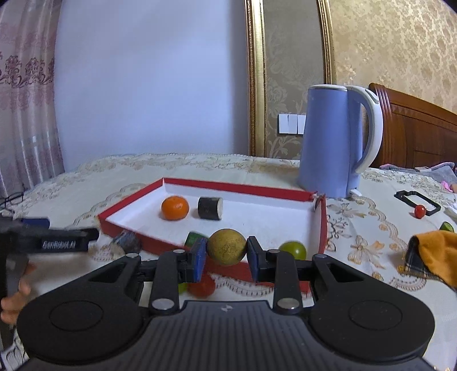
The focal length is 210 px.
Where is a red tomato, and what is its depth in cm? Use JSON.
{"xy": [201, 287], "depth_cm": 19.1}
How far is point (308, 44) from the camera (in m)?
0.763
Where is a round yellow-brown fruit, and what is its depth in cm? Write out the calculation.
Position in the image: (226, 245)
Edges: (226, 228), (226, 266)
Apparent size = 266 - 228 = 38 px
Actual size ≈ 2.5 cm
Depth = focal length · actual size / apparent size = 210 · 2.5 / 38 = 13.8 cm
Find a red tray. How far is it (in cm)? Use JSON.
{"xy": [246, 187], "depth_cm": 38.7}
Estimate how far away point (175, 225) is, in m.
0.330
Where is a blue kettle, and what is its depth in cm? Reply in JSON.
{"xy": [337, 143], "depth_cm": 37.2}
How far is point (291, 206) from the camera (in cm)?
35.9
